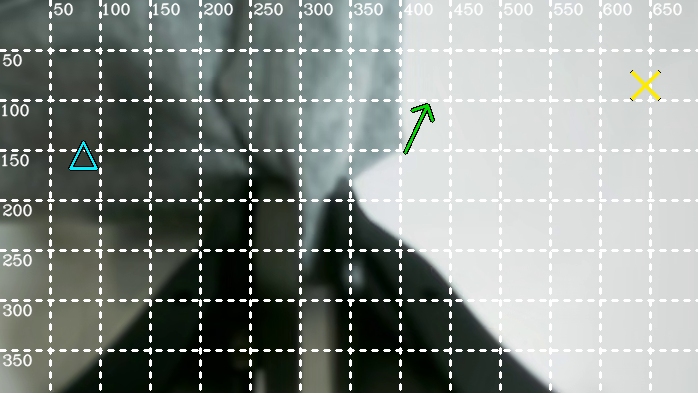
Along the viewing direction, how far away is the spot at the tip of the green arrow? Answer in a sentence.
From the viewpoint of this photo, the spot at the tip of the green arrow is 155 millimeters away.

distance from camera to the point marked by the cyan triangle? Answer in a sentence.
The point marked by the cyan triangle is at a depth of 117 millimeters.

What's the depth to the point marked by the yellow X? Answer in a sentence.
Measured from the camera, the point marked by the yellow X is 162 millimeters away.

